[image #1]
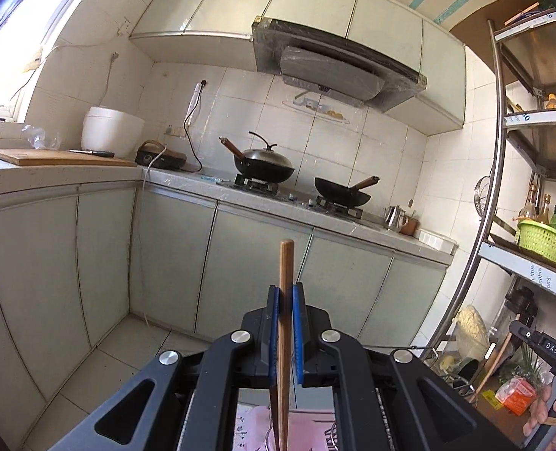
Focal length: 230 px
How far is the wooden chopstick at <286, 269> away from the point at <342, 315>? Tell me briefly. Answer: roughly 100.9 centimeters
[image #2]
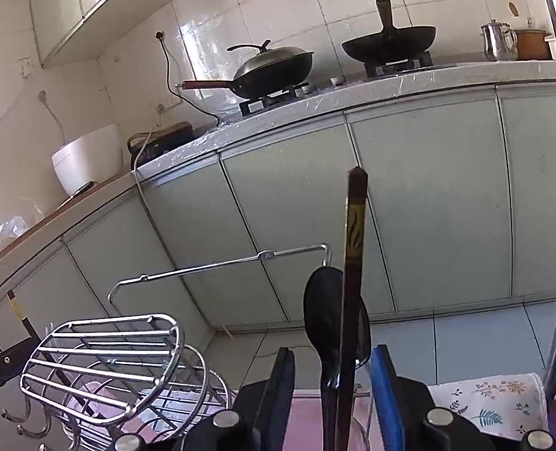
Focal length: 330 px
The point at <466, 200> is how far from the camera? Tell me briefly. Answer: About 78.9 centimeters from the camera.
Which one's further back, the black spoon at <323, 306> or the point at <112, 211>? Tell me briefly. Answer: Farther: the point at <112, 211>
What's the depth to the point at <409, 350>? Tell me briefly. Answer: Estimated at 93.4 centimeters.
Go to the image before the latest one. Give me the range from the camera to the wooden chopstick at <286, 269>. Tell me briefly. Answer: Somewhere near 12.0 centimeters.
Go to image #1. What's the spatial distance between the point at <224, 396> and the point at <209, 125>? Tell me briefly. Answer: ~153.4 centimeters
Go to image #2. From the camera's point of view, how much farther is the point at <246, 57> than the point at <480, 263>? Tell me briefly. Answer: by 51.7 centimeters
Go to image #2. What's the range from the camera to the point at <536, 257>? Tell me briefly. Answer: Maybe 76.9 centimeters.
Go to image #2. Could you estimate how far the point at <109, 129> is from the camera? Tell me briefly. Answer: Approximately 121.5 centimeters.
